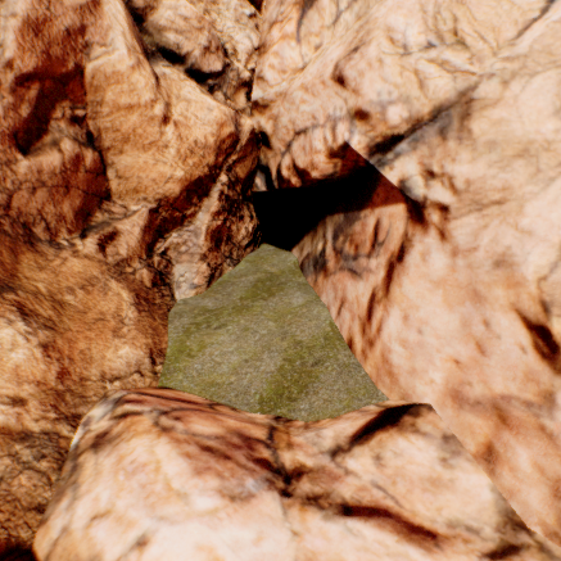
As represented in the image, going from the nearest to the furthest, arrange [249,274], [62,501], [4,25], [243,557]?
[243,557]
[62,501]
[4,25]
[249,274]

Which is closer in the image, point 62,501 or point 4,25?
point 62,501

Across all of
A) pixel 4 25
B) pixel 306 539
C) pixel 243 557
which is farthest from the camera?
pixel 4 25

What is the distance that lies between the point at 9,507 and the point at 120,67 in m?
8.39

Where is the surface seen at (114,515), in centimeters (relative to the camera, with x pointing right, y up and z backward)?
(-242, -346, -591)

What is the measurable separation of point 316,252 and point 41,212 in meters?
7.73

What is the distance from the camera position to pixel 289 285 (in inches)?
545

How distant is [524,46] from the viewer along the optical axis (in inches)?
345

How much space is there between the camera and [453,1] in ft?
33.3

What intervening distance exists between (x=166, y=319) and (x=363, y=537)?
8.13 metres

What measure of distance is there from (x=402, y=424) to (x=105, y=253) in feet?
26.4

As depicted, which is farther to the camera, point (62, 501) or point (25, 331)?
point (25, 331)

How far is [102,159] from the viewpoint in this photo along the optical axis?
10.2 meters

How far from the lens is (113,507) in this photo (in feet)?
19.8

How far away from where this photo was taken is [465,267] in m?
7.85

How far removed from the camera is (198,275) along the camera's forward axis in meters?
13.3

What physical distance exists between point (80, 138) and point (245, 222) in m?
6.25

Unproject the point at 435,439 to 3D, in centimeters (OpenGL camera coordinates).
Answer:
(302, -310, -746)

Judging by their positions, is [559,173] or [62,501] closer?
[62,501]

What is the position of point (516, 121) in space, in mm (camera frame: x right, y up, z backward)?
(4599, 3051, -7977)

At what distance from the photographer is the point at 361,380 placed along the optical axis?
379 inches

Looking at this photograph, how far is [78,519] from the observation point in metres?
6.06

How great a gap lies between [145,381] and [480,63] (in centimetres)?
1035
